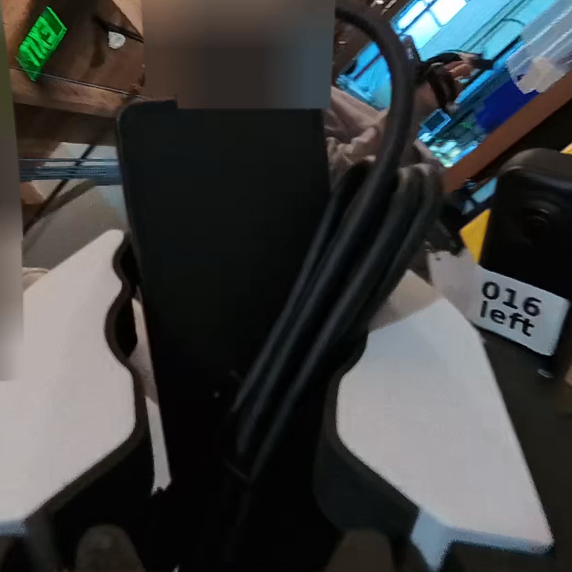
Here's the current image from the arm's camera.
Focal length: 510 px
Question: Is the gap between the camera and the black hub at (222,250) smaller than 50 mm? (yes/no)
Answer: no

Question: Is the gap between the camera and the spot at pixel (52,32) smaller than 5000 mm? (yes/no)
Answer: yes

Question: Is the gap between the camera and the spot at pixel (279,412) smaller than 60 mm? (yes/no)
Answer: no

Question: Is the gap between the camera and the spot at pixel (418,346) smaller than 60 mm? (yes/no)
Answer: no

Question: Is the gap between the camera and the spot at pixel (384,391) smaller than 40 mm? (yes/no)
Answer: no

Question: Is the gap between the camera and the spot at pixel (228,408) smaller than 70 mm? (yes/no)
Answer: no

